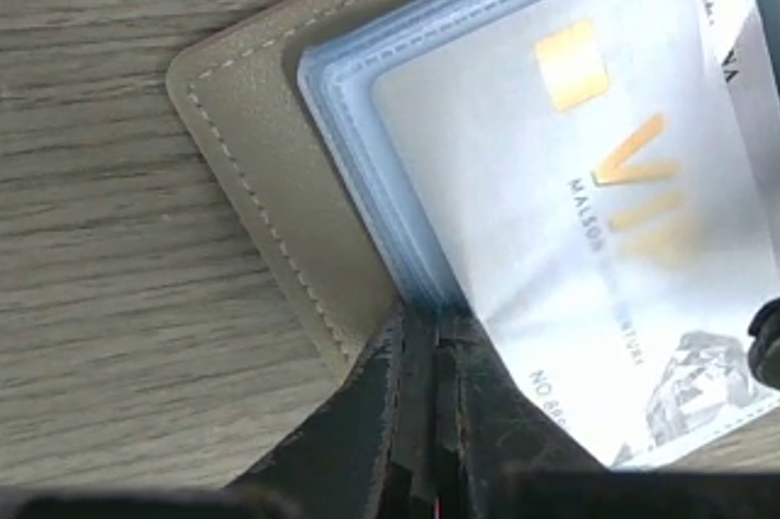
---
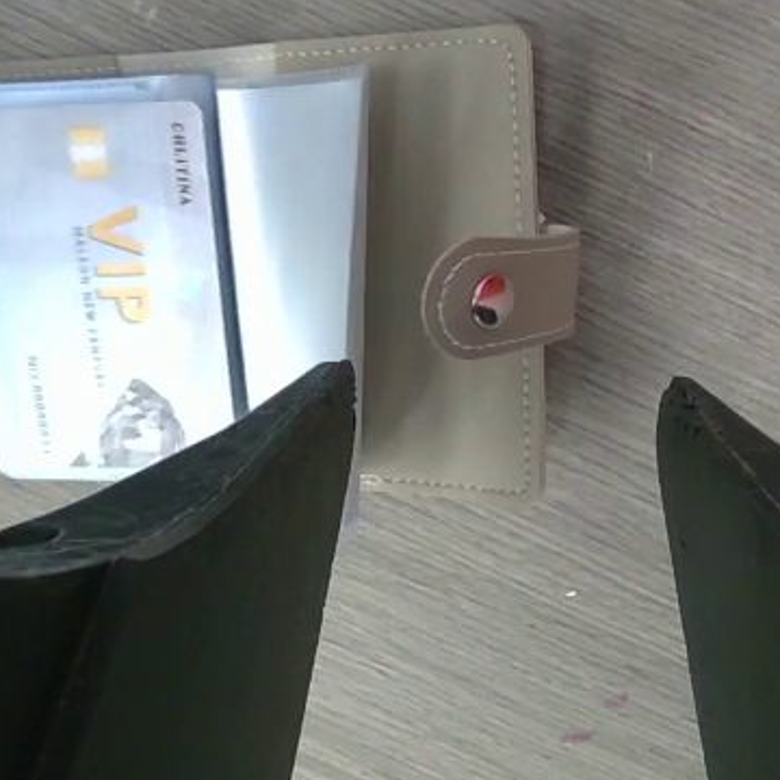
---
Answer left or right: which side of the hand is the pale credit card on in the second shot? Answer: left
